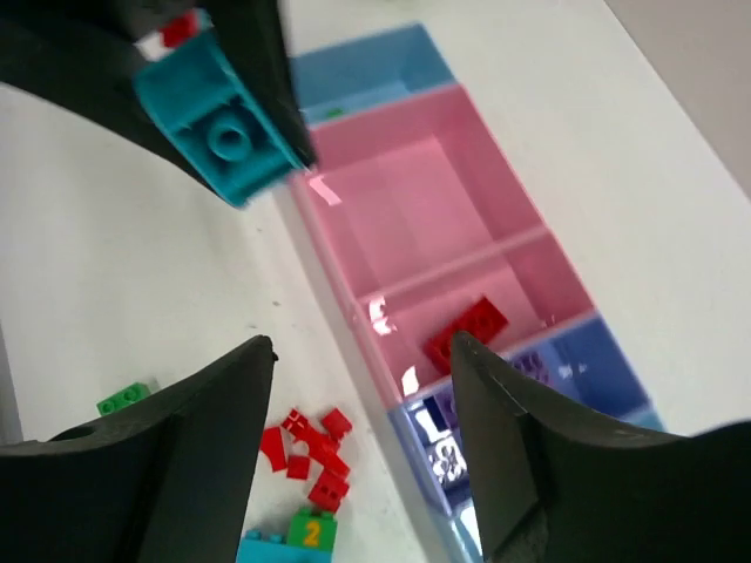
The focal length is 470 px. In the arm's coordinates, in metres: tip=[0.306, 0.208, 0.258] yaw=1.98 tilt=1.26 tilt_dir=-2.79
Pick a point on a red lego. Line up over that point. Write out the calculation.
Red lego: pixel (326, 495)
Spot straight below the gripper: (328, 417)
Offset right in the image ~ 0.000 m
Offset up in the image ~ -0.055 m
Image right, in the arm's axes = (cos(yaw), sin(yaw)) = (cos(1.98), sin(1.98)) = (-0.398, 0.917)
Image up, in the arm's axes = (-sin(yaw), cos(yaw)) = (-0.917, -0.398)
Move = offset right * image right + offset up * image up = 0.000 * (-0.398, 0.917) + (-0.055) * (-0.917, -0.398) = (0.050, 0.022) m
Goal = tip + move = (0.306, 0.208) + (0.050, 0.022) = (0.356, 0.230) m
Length of the move = sqrt(0.050**2 + 0.022**2) = 0.055 m
Already lined up (within 0.02 m)? 0.055 >= 0.02, so no
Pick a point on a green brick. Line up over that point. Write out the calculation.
Green brick: pixel (311, 528)
Spot straight below the gripper: (328, 417)
Offset right in the image ~ -0.010 m
Offset up in the image ~ -0.074 m
Image right, in the arm's axes = (cos(yaw), sin(yaw)) = (cos(1.98), sin(1.98)) = (-0.398, 0.917)
Image up, in the arm's axes = (-sin(yaw), cos(yaw)) = (-0.917, -0.398)
Move = offset right * image right + offset up * image up = -0.010 * (-0.398, 0.917) + (-0.074) * (-0.917, -0.398) = (0.072, 0.020) m
Goal = tip + move = (0.306, 0.208) + (0.072, 0.020) = (0.378, 0.228) m
Length of the move = sqrt(0.072**2 + 0.020**2) = 0.075 m
Already lined up (within 0.02 m)? 0.075 >= 0.02, so no
